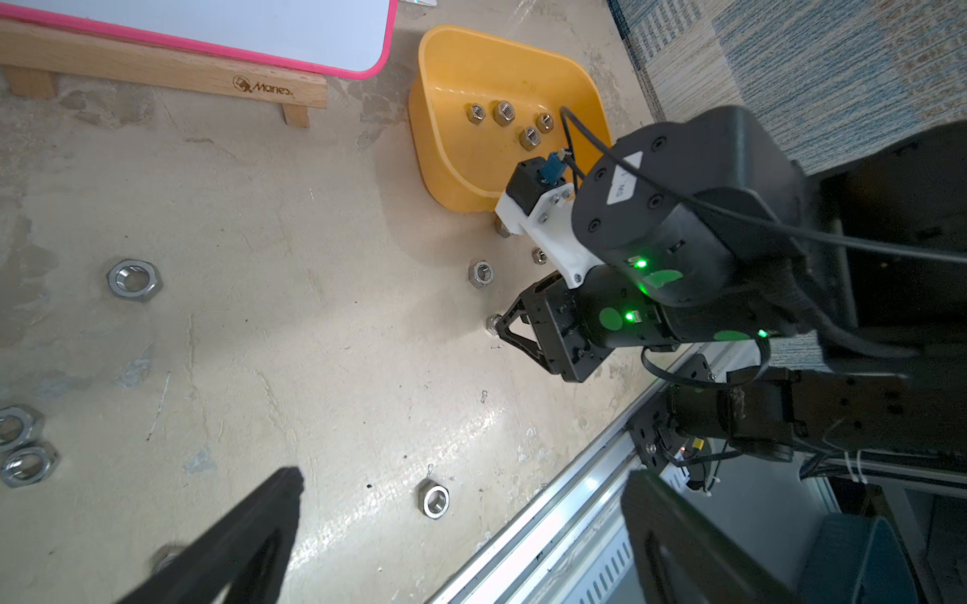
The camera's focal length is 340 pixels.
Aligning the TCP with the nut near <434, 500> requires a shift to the left.
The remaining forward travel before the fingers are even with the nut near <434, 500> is 5 in.
